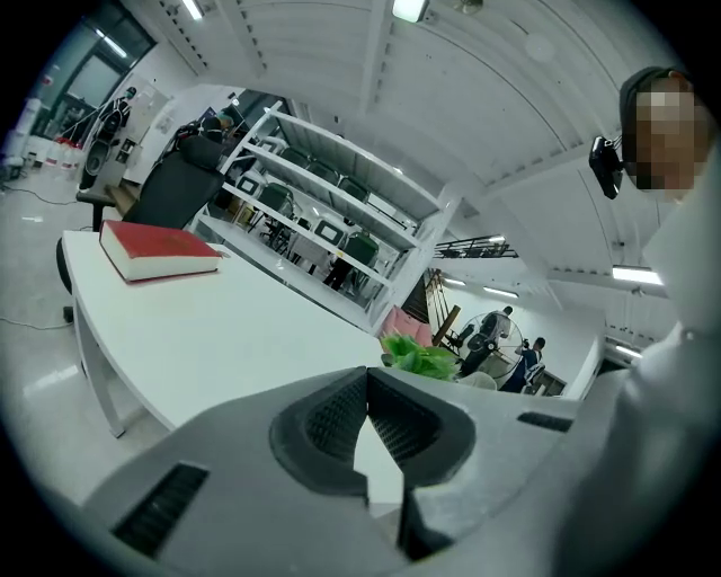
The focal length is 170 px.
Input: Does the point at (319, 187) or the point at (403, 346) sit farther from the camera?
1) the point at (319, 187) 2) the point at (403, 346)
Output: 1
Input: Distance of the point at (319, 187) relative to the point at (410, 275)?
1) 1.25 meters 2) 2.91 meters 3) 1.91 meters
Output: 1
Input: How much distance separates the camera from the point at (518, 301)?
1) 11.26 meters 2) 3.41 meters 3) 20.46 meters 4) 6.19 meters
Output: 2
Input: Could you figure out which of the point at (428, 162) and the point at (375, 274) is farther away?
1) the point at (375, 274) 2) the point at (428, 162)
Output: 2
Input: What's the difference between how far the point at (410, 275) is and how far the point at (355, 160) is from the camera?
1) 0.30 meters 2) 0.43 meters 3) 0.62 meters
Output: 2
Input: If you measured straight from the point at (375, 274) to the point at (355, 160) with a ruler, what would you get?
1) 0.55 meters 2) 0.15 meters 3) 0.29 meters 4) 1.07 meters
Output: 4
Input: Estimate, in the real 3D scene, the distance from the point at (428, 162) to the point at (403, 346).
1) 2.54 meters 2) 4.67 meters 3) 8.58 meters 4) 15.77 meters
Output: 1
